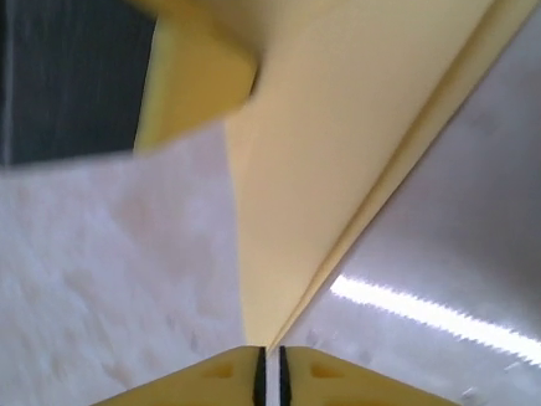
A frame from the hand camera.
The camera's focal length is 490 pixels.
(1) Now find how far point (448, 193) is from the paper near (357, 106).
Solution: 3.2 cm
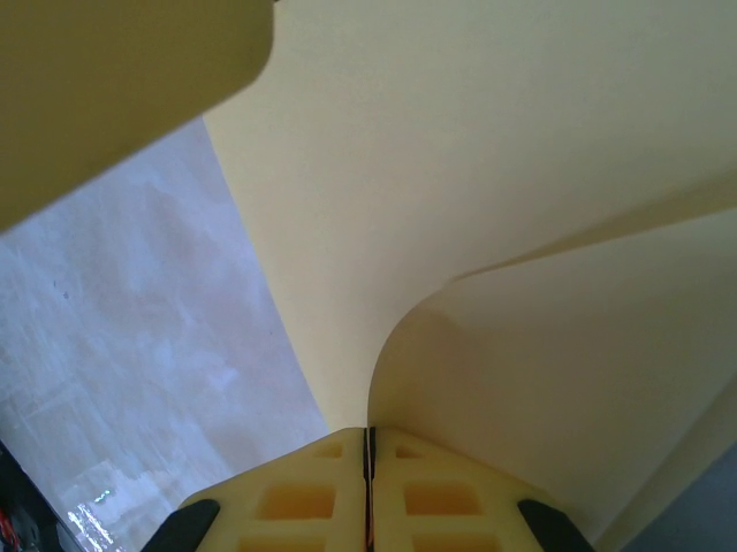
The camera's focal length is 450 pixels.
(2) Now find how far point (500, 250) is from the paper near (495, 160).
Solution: 1.3 cm
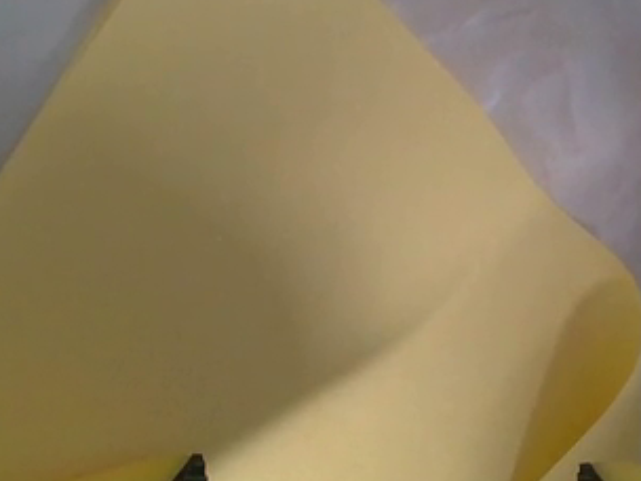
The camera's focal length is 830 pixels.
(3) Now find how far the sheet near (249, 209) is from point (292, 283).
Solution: 1.2 cm
